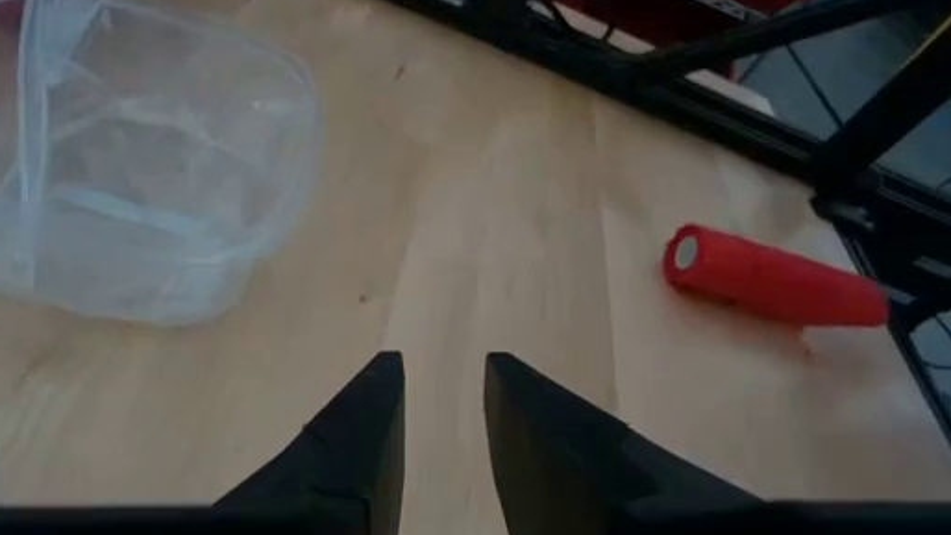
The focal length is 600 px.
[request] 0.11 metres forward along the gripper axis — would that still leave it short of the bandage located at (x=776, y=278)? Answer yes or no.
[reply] yes
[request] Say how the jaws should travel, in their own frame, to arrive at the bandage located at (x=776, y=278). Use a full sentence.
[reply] The gripper should go 0.236 metres right, 0.078 metres down and 0.265 metres forward.
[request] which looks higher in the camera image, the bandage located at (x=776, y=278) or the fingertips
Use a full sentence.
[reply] In the camera image, the bandage located at (x=776, y=278) appears higher than the fingertips.
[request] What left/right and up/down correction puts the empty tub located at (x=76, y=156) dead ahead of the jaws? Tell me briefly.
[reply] You'd go 0.173 metres left and 0.008 metres up.
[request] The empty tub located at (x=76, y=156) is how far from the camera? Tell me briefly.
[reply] Approximately 0.306 metres.
